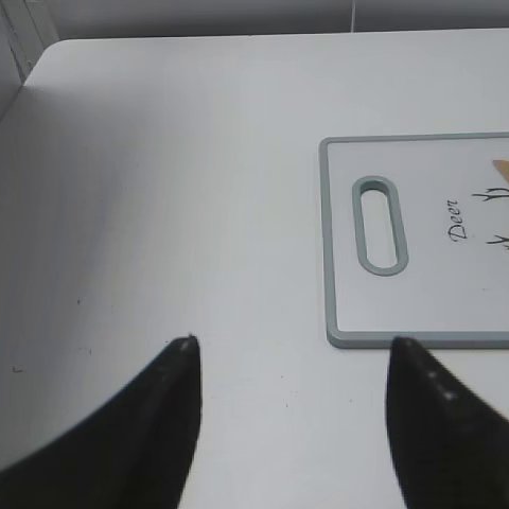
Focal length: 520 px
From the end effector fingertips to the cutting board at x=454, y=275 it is 32.1 cm.
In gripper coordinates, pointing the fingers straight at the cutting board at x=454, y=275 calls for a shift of 13.1 cm right and 10.0 cm down.
